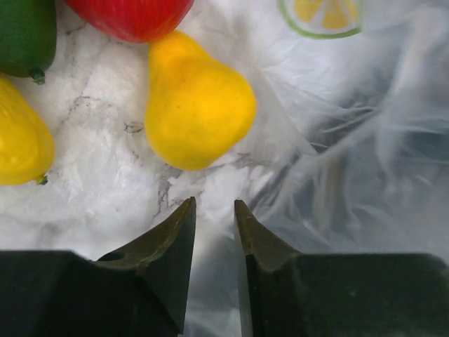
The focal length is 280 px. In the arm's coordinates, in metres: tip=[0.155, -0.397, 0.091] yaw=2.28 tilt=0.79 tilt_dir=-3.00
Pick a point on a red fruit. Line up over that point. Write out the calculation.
Red fruit: at (135, 21)
Where the gripper would land: (169, 174)
Error right in the image ≈ -0.031 m
Error up in the image ≈ 0.094 m
Image right, in the arm's axes = (cos(yaw), sin(yaw)) = (cos(2.28), sin(2.28)) = (-0.651, 0.759)
Image up, in the arm's axes = (-sin(yaw), cos(yaw)) = (-0.759, -0.651)
Move = error right × image right + error up × image up = -0.031 × (-0.651, 0.759) + 0.094 × (-0.759, -0.651) = (-0.051, -0.085) m
Goal = tip + move = (0.155, -0.397) + (-0.051, -0.085) = (0.104, -0.482) m
Length of the move = √((-0.051)² + (-0.085)²) = 0.099 m
Lined up to begin with (within 0.02 m)? 0.099 ≥ 0.02, so no
